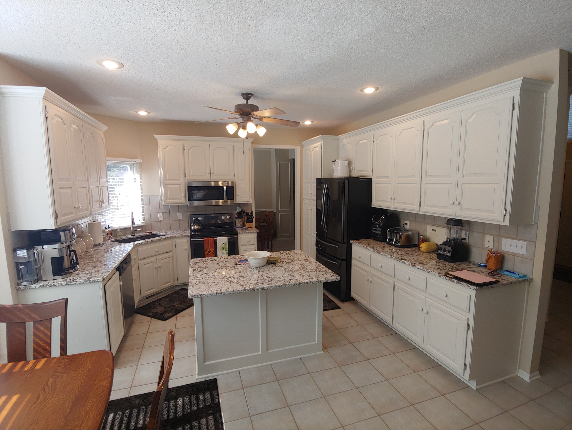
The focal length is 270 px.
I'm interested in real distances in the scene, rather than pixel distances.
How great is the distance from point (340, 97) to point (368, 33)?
135cm

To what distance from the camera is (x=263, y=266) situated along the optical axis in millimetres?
2525

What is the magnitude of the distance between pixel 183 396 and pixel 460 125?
3.16 meters

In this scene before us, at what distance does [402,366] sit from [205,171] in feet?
11.9

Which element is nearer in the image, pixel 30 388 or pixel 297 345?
pixel 30 388

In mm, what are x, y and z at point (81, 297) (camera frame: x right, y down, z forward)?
(-1684, 679, 2229)

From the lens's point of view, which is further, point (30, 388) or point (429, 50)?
point (429, 50)

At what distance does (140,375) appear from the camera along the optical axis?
231 centimetres

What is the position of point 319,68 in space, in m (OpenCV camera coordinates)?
(0.28, -1.23, 2.28)

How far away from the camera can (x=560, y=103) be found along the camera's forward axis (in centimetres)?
200

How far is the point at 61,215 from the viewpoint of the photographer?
2.21 m

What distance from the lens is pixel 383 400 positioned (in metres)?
2.03

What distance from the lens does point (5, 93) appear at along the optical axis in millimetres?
1932

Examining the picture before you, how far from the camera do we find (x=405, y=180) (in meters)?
2.96

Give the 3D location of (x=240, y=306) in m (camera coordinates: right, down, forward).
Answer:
(-0.39, 0.78, 2.30)

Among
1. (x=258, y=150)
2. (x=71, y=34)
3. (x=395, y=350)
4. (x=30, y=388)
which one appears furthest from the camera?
(x=258, y=150)

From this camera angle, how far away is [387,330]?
119 inches

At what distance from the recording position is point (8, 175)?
200 cm

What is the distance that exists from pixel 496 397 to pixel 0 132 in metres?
4.15

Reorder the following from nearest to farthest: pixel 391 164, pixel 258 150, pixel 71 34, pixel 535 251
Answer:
pixel 71 34 → pixel 535 251 → pixel 391 164 → pixel 258 150

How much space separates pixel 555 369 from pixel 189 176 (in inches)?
185

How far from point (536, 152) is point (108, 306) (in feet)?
12.0

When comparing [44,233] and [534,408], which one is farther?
[44,233]
